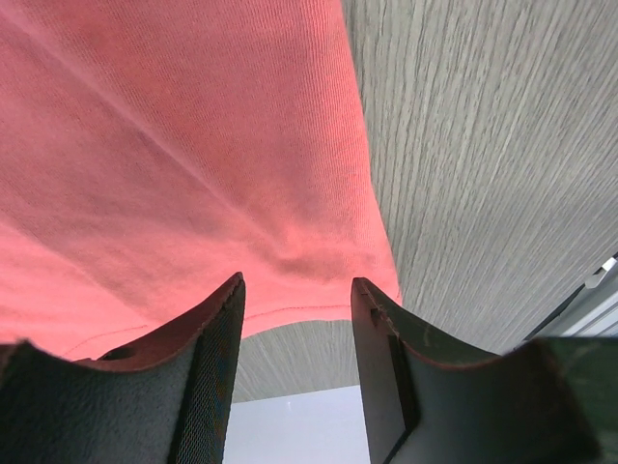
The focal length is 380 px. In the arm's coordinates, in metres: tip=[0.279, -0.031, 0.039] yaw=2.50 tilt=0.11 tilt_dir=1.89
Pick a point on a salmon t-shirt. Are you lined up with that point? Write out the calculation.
Salmon t-shirt: pixel (183, 139)
Going straight down, the gripper lands at: (296, 227)
Gap right in the image: about -0.034 m
Gap up in the image: about 0.052 m
Image right, in the arm's axes = (cos(yaw), sin(yaw)) = (cos(2.50), sin(2.50)) = (-0.801, 0.598)
Image up, in the arm's axes = (-sin(yaw), cos(yaw)) = (-0.598, -0.801)
Move = gap right * image right + gap up * image up = -0.034 * (-0.801, 0.598) + 0.052 * (-0.598, -0.801) = (-0.004, -0.062) m
Goal = tip + move = (0.279, -0.031) + (-0.004, -0.062) = (0.275, -0.093) m
Length of the move = sqrt((-0.004)^2 + (-0.062)^2) = 0.062 m
Lined up (within 0.02 m)? 0.062 >= 0.02, so no
